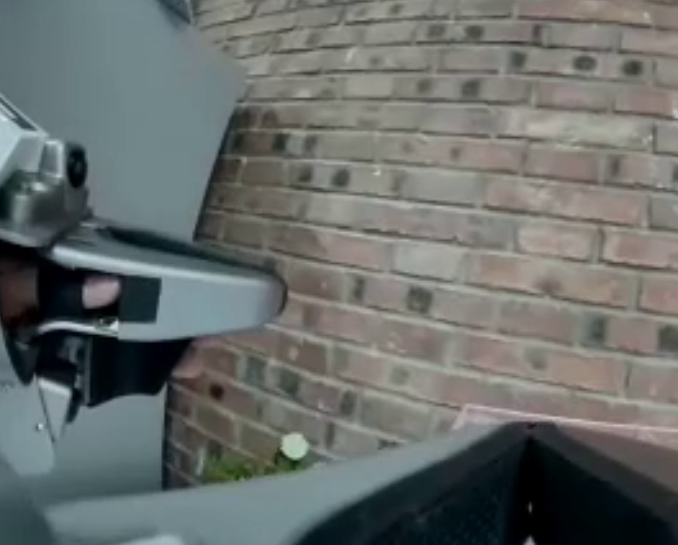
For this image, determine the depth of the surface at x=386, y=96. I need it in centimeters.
64.9 centimeters.
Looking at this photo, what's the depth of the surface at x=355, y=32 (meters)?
0.716 meters.
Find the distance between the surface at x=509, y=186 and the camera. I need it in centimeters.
51.0 centimeters.
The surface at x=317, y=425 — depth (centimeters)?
65.0 centimeters.
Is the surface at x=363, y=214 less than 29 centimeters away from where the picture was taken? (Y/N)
N.
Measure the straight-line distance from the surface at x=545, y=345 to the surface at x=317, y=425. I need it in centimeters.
38.5 centimeters.
